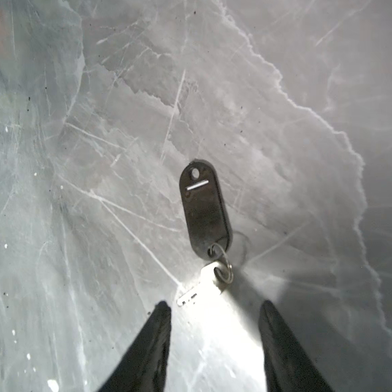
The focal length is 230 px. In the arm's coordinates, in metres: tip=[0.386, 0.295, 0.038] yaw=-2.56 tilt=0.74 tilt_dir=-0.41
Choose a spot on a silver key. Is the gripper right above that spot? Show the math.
Silver key: at (207, 282)
Where the gripper would land: (210, 311)
Offset right in the image ≈ -0.012 m
Offset up in the image ≈ 0.004 m
Image right, in the arm's axes = (cos(yaw), sin(yaw)) = (cos(-2.56), sin(-2.56)) = (-0.836, -0.549)
Image up, in the arm's axes = (-sin(yaw), cos(yaw)) = (0.549, -0.836)
Move = offset right · image right + offset up · image up = -0.012 · (-0.836, -0.549) + 0.004 · (0.549, -0.836) = (0.012, 0.003) m
Target = tip + move = (0.386, 0.295) + (0.012, 0.003) = (0.398, 0.298) m
Length of the move = √(0.012² + 0.003²) = 0.012 m
Lined up (within 0.02 m)? 0.012 < 0.02, so yes
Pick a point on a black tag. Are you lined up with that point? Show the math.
Black tag: at (204, 211)
Where the gripper would land: (210, 311)
Offset right in the image ≈ -0.011 m
Offset up in the image ≈ 0.038 m
Image right, in the arm's axes = (cos(yaw), sin(yaw)) = (cos(-2.56), sin(-2.56)) = (-0.836, -0.549)
Image up, in the arm's axes = (-sin(yaw), cos(yaw)) = (0.549, -0.836)
Move = offset right · image right + offset up · image up = -0.011 · (-0.836, -0.549) + 0.038 · (0.549, -0.836) = (0.030, -0.026) m
Target = tip + move = (0.386, 0.295) + (0.030, -0.026) = (0.416, 0.269) m
Length of the move = √(0.030² + (-0.026)²) = 0.040 m
Lined up (within 0.02 m)? 0.040 ≥ 0.02, so no
